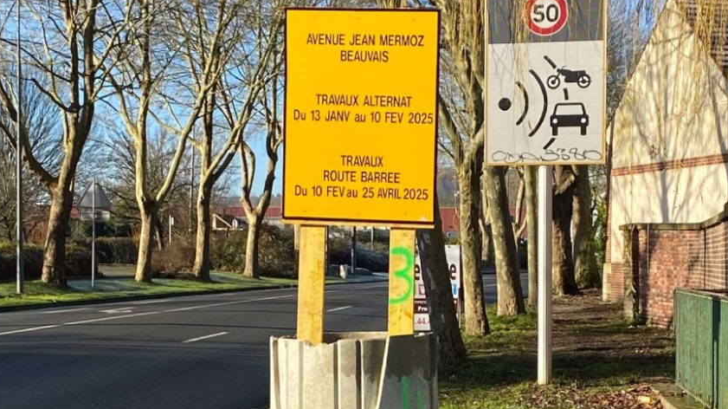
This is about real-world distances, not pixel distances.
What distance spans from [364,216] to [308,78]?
101 centimetres

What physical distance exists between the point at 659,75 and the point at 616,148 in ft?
50.4

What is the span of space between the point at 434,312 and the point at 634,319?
6365mm

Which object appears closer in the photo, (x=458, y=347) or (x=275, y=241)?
(x=458, y=347)

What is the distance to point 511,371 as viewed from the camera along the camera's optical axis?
10.3 meters

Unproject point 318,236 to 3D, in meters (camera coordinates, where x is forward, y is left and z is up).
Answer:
(6.39, 0.31, -0.22)

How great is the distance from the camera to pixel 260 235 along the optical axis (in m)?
49.3

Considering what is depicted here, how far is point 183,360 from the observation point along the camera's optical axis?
13046 mm

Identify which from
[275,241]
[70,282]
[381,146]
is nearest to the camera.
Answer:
[381,146]

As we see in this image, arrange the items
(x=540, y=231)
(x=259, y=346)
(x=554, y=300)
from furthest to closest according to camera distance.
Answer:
1. (x=554, y=300)
2. (x=259, y=346)
3. (x=540, y=231)

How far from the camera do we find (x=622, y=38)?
672 cm

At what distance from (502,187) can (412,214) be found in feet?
36.4

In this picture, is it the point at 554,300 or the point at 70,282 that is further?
the point at 70,282

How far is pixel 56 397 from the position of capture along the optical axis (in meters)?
9.97

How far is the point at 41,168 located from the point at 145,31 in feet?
17.3

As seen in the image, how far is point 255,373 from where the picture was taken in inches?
481

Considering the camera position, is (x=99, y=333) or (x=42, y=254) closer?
(x=99, y=333)

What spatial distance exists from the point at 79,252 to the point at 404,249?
31.7 m

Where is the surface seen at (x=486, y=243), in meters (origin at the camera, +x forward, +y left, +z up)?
(51.68, -6.78, -2.14)

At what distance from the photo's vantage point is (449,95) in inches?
998

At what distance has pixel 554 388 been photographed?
353 inches

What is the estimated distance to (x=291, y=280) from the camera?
45.1m

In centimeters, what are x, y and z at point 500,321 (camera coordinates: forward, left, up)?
(1714, -252, -215)
